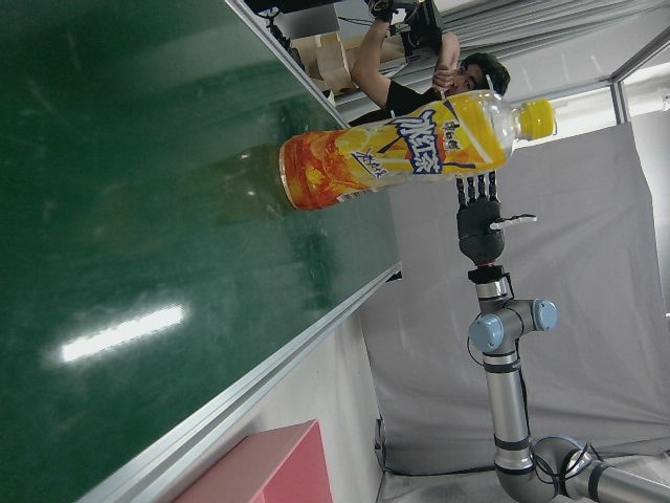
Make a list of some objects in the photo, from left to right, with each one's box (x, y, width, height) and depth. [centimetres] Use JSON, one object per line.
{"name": "pink box", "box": [175, 420, 158, 83], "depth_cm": 68.2}
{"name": "yellow iced tea bottle", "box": [278, 90, 277, 120], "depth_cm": 36.3}

